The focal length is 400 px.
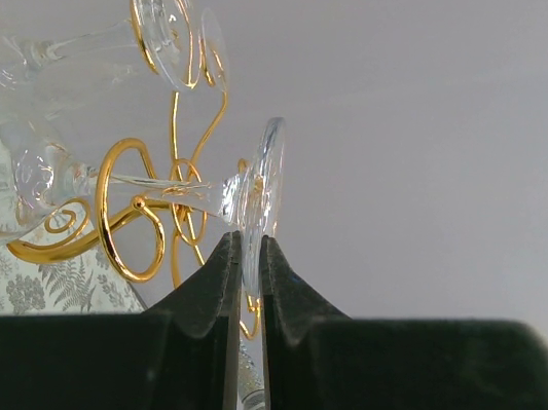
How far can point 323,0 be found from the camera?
0.479m

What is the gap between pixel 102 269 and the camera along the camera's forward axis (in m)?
0.707

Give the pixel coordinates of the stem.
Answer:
(155, 187)

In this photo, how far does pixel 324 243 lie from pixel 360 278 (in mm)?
123

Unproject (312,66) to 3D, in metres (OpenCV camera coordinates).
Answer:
(0.050, -0.183, 0.531)

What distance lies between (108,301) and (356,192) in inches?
18.75

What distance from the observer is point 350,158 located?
621 millimetres

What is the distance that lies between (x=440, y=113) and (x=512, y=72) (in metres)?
0.097

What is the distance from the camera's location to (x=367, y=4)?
0.481 meters

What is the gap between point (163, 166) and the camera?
63.8 cm

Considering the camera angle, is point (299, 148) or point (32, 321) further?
point (299, 148)

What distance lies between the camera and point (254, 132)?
1.954 ft

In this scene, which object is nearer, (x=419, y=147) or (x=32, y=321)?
(x=32, y=321)

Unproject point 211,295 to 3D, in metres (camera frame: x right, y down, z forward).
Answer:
(-0.014, 0.020, 0.089)

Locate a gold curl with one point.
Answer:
(120, 217)

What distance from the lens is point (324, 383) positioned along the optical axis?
0.130ft

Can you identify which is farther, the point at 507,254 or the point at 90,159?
the point at 507,254

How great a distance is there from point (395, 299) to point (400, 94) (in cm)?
44.9

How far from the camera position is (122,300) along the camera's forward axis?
2.508 ft
